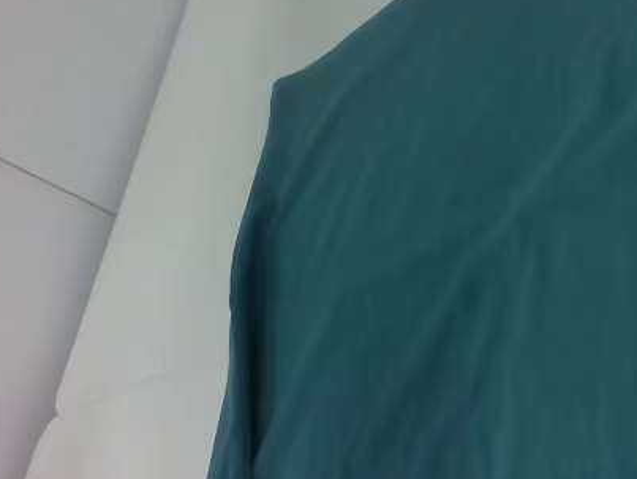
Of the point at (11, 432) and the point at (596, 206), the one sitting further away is the point at (11, 432).
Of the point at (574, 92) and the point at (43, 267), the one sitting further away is the point at (43, 267).
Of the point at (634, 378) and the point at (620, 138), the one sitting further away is the point at (620, 138).
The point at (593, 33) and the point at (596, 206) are 114 mm apart.
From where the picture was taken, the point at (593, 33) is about 505 mm away.
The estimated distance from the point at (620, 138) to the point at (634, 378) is 126 mm.
